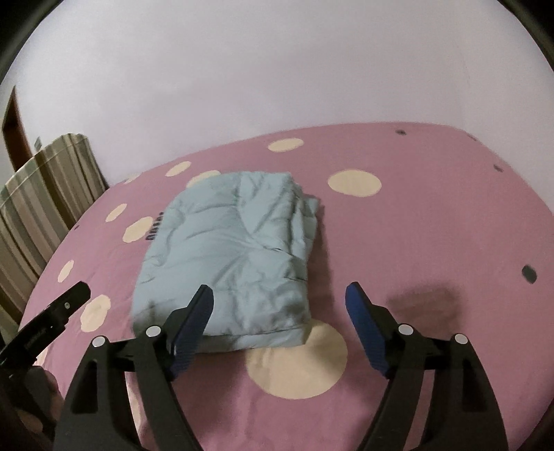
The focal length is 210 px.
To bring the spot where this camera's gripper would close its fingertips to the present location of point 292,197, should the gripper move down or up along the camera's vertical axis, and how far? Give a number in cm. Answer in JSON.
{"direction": "up", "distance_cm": 8.9}

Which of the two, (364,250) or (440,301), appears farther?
(364,250)

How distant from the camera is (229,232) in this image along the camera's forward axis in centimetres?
27.1

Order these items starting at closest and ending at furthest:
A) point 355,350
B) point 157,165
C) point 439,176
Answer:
point 355,350
point 439,176
point 157,165

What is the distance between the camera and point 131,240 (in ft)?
1.54

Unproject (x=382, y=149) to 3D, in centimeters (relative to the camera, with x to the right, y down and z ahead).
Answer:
(29.4, -24.1, 52.0)

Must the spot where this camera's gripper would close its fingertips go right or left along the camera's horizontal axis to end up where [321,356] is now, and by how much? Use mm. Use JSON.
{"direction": "right", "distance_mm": 46}

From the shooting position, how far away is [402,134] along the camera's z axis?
579 millimetres

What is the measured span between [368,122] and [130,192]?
41.03 inches

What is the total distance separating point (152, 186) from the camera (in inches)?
27.96

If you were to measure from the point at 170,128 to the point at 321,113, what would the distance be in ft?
2.18

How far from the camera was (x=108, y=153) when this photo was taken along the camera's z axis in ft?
2.87

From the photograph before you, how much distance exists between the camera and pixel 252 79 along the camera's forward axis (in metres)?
0.65

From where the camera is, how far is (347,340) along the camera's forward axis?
207 mm

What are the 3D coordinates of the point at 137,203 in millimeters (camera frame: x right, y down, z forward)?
(-504, -110, 634)

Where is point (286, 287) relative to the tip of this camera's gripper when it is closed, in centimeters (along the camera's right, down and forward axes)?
(0.6, 1.5, 7.1)

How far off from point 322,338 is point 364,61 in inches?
33.64

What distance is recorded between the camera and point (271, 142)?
2.317 ft

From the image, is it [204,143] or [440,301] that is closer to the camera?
[440,301]

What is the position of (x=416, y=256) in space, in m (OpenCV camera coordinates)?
(0.202, 0.034, 0.263)

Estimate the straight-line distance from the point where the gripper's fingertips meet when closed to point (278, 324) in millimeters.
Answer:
89

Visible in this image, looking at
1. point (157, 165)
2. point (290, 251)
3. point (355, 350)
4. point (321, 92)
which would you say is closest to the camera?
point (355, 350)

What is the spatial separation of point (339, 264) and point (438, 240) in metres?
0.17

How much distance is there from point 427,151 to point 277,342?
61.6 cm

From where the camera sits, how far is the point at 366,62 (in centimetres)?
53.9

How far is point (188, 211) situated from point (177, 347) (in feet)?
0.98

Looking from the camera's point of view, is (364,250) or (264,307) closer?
(264,307)
